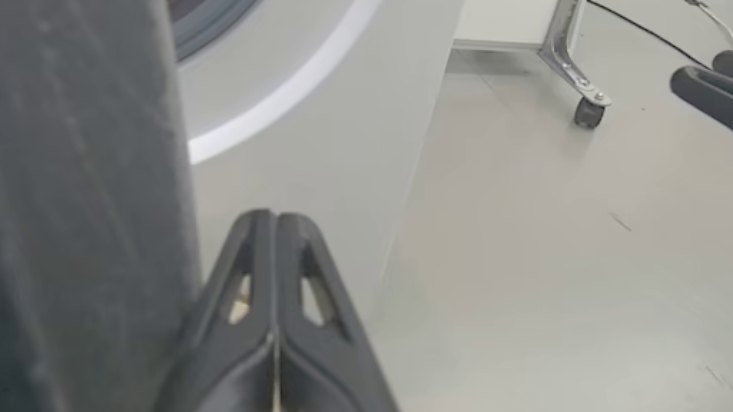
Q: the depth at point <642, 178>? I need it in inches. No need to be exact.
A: 43in
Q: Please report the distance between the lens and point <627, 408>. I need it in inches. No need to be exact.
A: 29in
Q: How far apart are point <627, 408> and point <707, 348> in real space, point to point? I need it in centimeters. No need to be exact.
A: 16cm
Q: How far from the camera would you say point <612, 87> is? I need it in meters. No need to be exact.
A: 1.33m
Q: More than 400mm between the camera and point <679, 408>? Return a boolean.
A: true
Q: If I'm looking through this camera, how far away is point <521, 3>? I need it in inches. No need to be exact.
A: 47in
